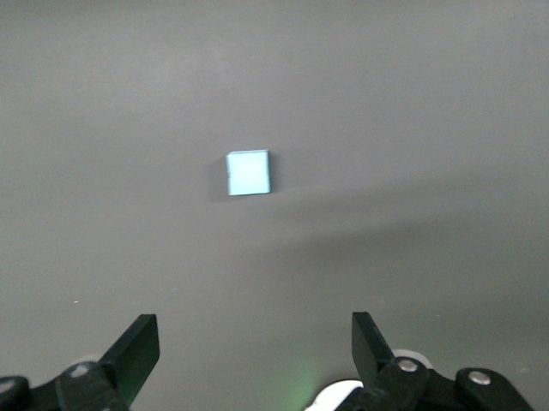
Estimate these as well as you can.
What move in the plane normal to the approach direction makes the tool tip face the blue block head-on? Report lengths in m. Just the number. Use signs: + is right and down. -0.036, -0.096
How far is it, along the gripper's heading, from the fingertips to the blue block? Report lengths in m. Just the number. 0.344
